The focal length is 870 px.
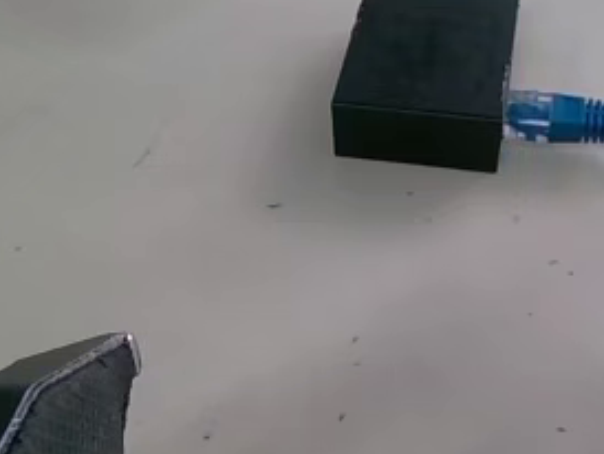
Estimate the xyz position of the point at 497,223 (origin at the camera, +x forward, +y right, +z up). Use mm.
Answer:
(202, 46, 1)

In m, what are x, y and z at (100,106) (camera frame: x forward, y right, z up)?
(0.244, -0.054, 0.032)

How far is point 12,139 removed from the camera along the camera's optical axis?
238 mm

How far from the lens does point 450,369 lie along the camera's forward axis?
6.87 inches

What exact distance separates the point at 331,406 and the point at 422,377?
0.064ft

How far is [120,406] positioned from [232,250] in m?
0.109

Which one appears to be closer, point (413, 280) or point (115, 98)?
point (413, 280)

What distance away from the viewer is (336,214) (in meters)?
0.210

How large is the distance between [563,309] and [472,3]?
0.095 m

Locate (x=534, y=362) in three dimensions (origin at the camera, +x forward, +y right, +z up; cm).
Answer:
(17.3, 4.7, -2.8)

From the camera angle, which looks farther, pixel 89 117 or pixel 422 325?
pixel 89 117

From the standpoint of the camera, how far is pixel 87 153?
232 mm

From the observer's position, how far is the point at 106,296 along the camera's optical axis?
0.198 metres

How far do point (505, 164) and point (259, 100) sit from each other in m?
0.069

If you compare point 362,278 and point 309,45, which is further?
point 309,45

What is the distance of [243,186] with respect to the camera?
0.219m

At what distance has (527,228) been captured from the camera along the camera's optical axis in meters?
0.200

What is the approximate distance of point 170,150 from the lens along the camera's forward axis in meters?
0.230

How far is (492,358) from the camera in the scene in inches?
6.91

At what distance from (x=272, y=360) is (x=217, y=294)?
23mm
